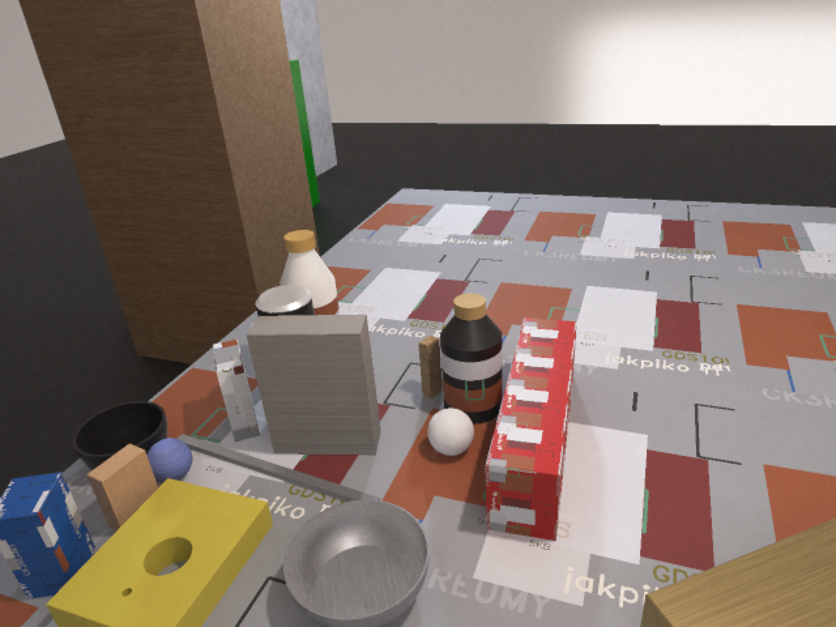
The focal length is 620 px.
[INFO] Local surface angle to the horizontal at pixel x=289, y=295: 0 degrees
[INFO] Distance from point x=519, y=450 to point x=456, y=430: 0.089 m
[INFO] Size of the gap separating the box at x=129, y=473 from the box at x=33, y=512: 0.018 m
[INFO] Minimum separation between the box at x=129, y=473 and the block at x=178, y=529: 0.009 m
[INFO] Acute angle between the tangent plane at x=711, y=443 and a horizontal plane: 0 degrees
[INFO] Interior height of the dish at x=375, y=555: 0.032 m
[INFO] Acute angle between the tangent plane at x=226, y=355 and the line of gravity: 90 degrees
